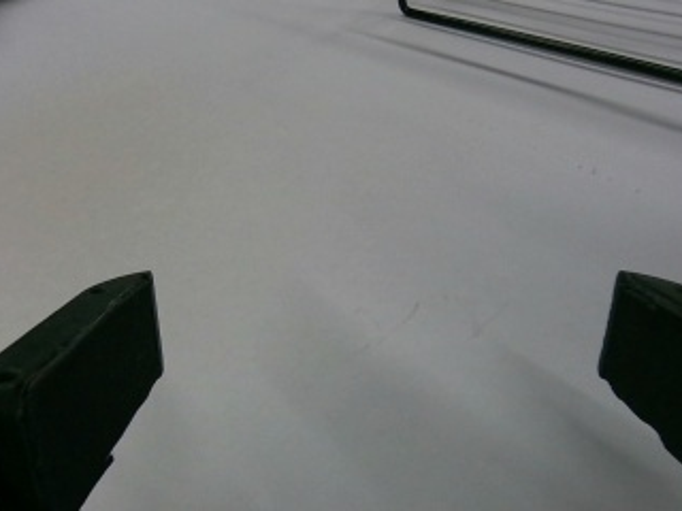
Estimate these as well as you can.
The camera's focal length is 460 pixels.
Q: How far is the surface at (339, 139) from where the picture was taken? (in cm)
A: 19.6 cm.
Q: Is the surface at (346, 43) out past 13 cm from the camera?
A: Yes.
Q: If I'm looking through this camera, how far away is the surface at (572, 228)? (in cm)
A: 14.8 cm.
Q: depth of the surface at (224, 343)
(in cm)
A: 14.3 cm.
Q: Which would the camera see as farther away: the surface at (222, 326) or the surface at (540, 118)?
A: The surface at (540, 118).
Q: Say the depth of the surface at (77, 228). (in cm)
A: 18.9 cm.
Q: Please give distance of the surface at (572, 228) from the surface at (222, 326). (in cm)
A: 11.5 cm.
